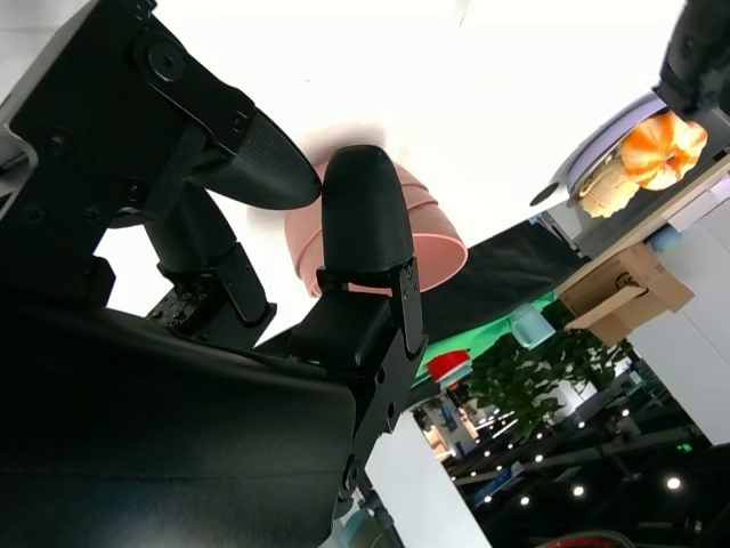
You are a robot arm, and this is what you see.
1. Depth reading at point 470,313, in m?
0.961 m
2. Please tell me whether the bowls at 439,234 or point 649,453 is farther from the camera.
point 649,453
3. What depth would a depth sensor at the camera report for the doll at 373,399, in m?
can't see any doll
